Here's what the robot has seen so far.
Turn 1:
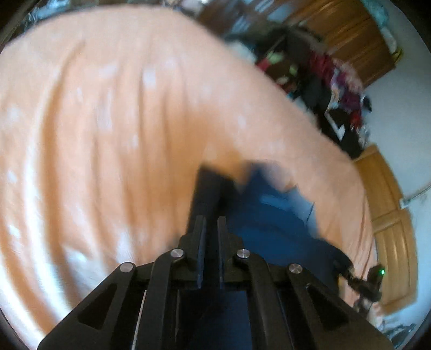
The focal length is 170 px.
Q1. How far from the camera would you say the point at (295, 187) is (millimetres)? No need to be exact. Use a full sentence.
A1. The point at (295, 187) has a depth from the camera of 364 mm.

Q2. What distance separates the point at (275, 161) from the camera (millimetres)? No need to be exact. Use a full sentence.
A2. Measured from the camera, the point at (275, 161) is 353 mm away.

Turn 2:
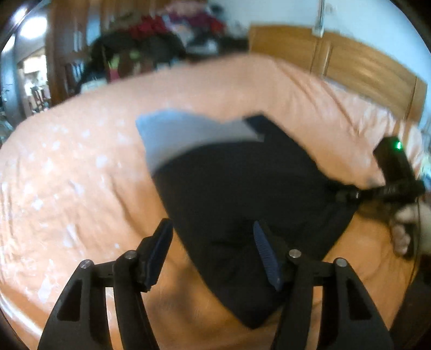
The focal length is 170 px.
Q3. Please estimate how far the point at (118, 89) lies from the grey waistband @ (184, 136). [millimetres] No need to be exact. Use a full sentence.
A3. The grey waistband @ (184, 136) lies at a distance from the point at (118, 89) of about 642 mm.

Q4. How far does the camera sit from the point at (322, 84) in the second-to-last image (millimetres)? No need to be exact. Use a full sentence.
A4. The distance between the lens and the point at (322, 84) in the second-to-last image is 1067 mm.

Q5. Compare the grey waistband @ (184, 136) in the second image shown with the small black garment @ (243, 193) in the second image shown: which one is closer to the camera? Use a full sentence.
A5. Of the grey waistband @ (184, 136) in the second image shown and the small black garment @ (243, 193) in the second image shown, the camera is closer to the small black garment.

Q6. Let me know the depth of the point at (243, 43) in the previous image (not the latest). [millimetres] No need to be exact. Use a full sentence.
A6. The camera's distance to the point at (243, 43) in the previous image (not the latest) comes out to 1081 mm.

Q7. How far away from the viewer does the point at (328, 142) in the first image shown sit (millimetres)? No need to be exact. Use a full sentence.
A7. The picture puts the point at (328, 142) in the first image shown at a depth of 1055 mm.

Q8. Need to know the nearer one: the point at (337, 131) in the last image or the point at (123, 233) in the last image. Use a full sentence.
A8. Of the point at (123, 233) in the last image and the point at (337, 131) in the last image, the one nearer the lens is the point at (123, 233) in the last image.

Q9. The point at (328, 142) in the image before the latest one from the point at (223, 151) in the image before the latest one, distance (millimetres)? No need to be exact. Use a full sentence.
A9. A straight line from the point at (328, 142) in the image before the latest one to the point at (223, 151) in the image before the latest one would be 1198 mm long.

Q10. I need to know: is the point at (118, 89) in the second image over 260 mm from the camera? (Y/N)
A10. Y

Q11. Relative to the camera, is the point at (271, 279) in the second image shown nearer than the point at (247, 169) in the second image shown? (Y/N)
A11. Y

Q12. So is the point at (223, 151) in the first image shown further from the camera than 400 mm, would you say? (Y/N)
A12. N

